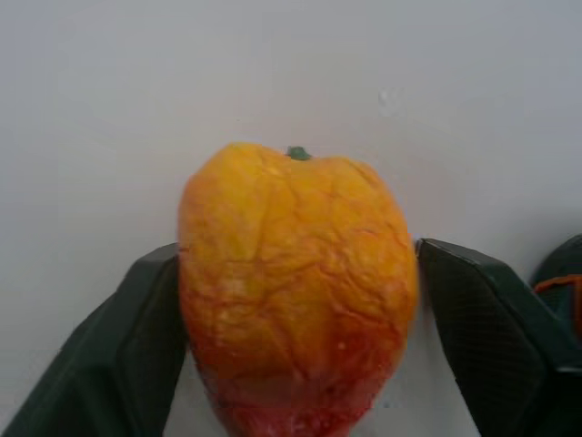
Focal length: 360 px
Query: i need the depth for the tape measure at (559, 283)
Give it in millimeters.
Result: roughly 95 millimeters
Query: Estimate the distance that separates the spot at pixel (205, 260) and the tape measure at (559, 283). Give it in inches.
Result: roughly 3.7 inches
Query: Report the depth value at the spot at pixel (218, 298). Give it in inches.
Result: roughly 2.6 inches
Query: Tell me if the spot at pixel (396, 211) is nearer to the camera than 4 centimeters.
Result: nope
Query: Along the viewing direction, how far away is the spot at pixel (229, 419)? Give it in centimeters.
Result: roughly 7.3 centimeters
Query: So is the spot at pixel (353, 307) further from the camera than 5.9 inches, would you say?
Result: nope
